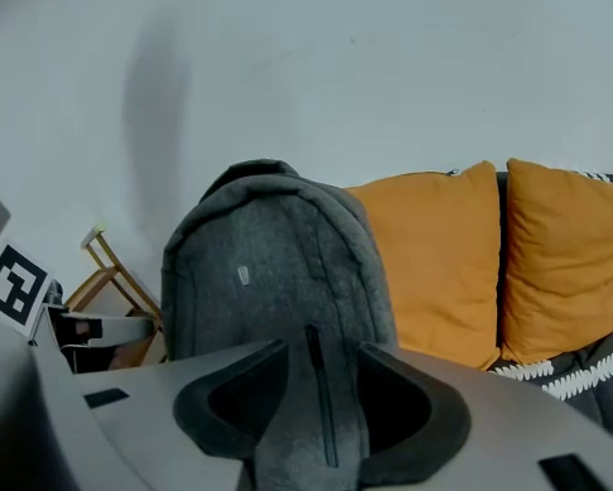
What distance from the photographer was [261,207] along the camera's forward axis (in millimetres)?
184

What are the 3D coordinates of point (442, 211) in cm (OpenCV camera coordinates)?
(19.1, -5.0, 23.2)

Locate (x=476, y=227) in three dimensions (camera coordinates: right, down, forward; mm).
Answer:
(251, -28, 223)

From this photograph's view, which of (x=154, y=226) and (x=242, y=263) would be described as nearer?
(x=242, y=263)

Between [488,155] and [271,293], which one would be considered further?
[488,155]

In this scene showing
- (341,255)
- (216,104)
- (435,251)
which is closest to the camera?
(341,255)

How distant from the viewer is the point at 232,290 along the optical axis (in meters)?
0.219

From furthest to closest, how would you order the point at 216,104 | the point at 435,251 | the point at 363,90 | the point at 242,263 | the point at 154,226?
the point at 154,226 > the point at 216,104 > the point at 363,90 > the point at 435,251 > the point at 242,263

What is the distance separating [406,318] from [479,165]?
275mm

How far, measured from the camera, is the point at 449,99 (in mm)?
239

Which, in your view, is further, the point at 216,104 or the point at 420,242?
the point at 216,104

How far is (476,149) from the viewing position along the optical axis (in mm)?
268

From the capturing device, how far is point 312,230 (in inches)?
5.72

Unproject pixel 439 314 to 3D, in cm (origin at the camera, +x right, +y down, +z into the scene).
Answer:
(19.1, 10.0, 22.9)

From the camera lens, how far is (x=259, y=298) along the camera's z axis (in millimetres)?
202

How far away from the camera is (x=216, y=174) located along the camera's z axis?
16.61 inches

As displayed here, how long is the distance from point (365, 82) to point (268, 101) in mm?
181

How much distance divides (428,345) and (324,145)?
0.387 metres

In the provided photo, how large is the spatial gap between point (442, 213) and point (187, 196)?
57.7 centimetres

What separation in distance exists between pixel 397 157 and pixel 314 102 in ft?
0.604

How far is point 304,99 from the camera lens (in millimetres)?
302

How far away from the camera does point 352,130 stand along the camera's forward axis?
316 millimetres

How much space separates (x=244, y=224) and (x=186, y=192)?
1.328 ft
